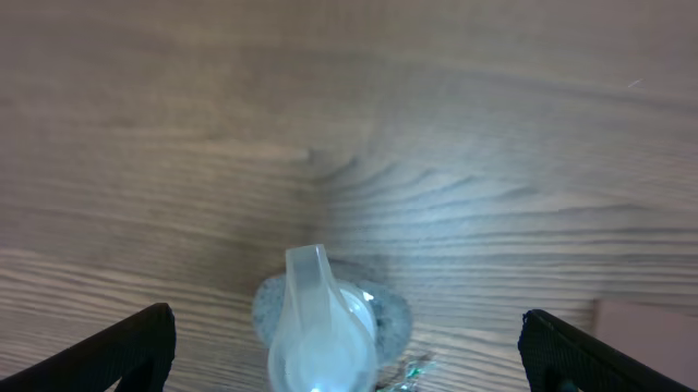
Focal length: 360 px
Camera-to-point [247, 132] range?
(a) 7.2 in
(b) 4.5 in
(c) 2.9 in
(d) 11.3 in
d
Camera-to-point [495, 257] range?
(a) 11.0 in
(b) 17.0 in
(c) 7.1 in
a
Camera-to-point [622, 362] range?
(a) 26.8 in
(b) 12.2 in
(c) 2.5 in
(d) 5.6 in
c
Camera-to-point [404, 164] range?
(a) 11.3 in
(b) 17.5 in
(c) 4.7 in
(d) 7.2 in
a
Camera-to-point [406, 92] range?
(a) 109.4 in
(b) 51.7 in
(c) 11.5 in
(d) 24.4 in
c
